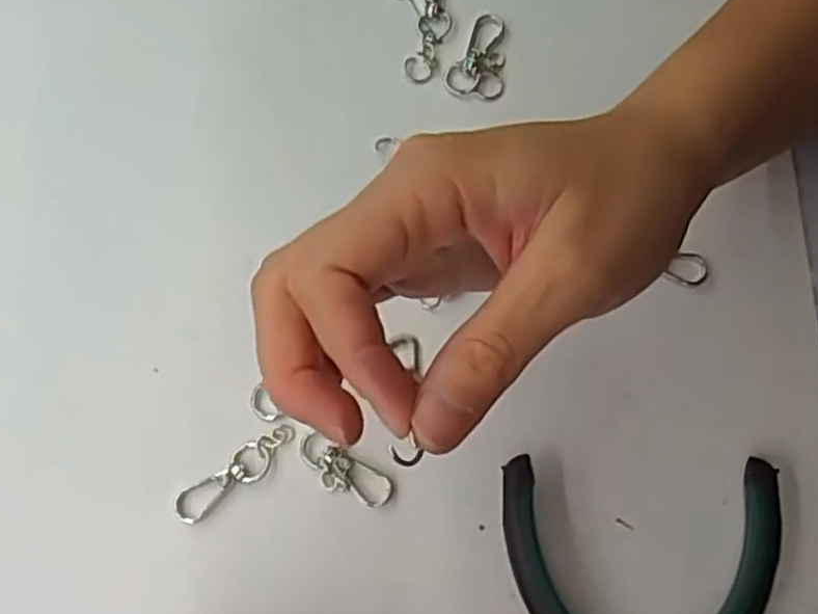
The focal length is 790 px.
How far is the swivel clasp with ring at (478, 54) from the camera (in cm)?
33.9
